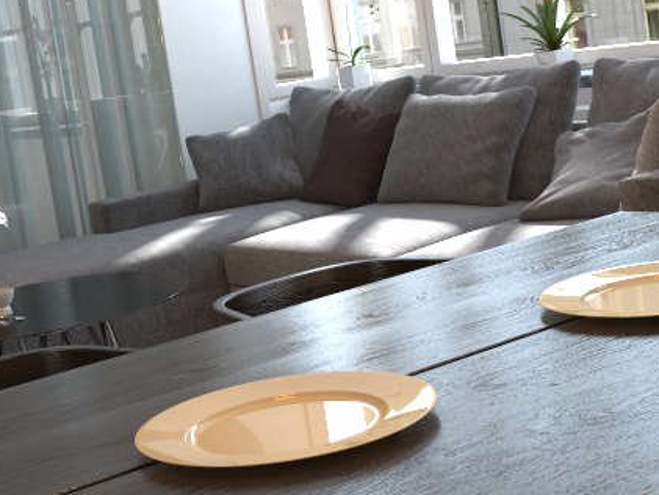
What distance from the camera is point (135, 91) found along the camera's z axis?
610 cm

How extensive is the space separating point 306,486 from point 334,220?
11.8 ft

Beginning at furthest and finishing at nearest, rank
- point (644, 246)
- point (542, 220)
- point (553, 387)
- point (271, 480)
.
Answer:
point (542, 220)
point (644, 246)
point (553, 387)
point (271, 480)

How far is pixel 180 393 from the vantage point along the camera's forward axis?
1.85m

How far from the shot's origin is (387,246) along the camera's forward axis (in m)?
4.39

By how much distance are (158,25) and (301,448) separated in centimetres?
484

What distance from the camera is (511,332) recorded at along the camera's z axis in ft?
6.32

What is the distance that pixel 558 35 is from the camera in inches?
209

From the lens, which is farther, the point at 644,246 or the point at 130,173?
the point at 130,173

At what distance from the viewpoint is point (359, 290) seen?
2.38m

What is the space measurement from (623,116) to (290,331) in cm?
260

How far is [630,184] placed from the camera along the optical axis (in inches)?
135

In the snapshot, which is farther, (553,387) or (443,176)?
(443,176)

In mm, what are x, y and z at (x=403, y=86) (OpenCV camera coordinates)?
(290, -637, 5495)

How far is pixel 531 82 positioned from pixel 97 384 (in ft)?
10.5

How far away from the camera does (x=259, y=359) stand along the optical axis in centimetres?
198

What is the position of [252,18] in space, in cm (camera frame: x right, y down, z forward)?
(-36, -107, 644)

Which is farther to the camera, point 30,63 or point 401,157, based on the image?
point 30,63

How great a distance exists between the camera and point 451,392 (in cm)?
167

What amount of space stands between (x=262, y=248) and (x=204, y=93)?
1.67 metres

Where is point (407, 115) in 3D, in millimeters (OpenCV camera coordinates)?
(293, -498, 5218)

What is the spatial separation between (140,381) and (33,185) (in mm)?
4031

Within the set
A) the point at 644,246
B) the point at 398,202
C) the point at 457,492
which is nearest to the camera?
the point at 457,492
